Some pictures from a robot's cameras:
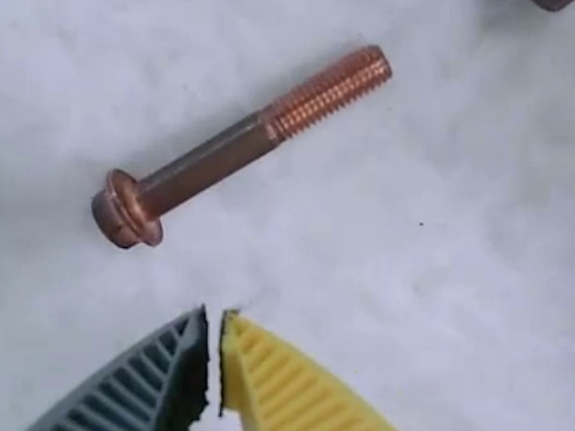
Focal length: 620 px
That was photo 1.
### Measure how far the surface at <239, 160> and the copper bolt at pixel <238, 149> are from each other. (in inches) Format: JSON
{"answer_in": 0.1}

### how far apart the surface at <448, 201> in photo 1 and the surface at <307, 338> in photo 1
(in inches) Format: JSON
{"answer_in": 2.3}

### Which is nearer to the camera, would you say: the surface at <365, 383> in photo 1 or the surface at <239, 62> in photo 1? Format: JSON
{"answer": "surface at <239, 62> in photo 1"}

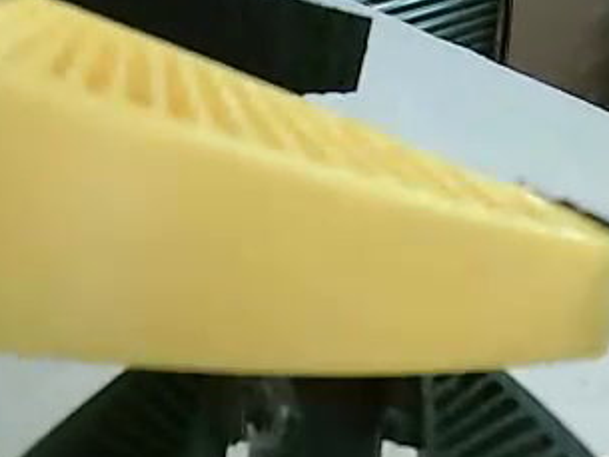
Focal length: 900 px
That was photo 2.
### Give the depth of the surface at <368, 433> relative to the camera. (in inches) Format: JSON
{"answer_in": 4.7}

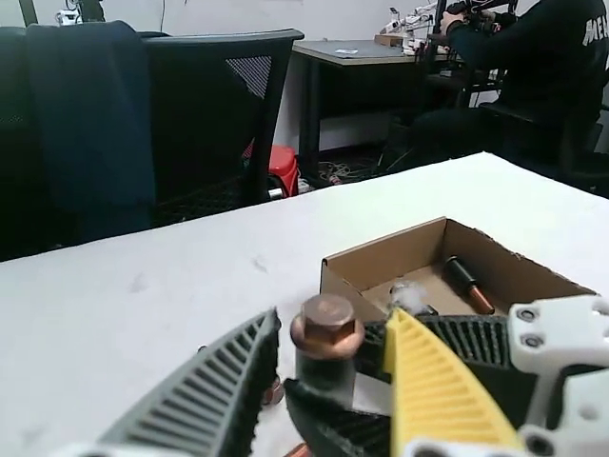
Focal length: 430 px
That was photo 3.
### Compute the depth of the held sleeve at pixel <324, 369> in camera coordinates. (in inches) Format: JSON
{"answer_in": 4.9}

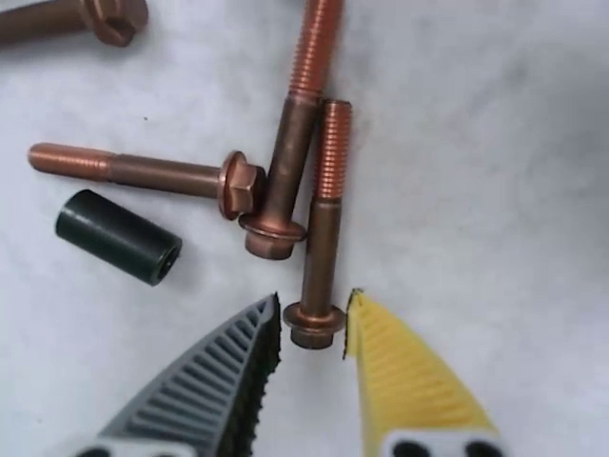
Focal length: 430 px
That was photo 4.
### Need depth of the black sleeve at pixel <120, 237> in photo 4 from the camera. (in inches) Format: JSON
{"answer_in": 5.6}

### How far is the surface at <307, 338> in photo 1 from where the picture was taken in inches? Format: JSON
{"answer_in": 7.3}

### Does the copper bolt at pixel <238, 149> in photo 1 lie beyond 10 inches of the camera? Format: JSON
{"answer": false}

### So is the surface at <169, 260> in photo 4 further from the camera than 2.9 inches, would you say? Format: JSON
{"answer": true}

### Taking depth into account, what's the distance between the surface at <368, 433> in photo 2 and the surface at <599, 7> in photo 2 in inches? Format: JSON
{"answer_in": 71.8}

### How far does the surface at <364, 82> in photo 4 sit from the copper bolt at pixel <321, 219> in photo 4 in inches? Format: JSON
{"answer_in": 1.7}

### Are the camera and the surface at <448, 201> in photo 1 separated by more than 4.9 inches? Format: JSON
{"answer": true}

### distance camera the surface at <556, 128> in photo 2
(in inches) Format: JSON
{"answer_in": 20.1}

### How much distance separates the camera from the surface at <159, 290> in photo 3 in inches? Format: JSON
{"answer_in": 16.3}

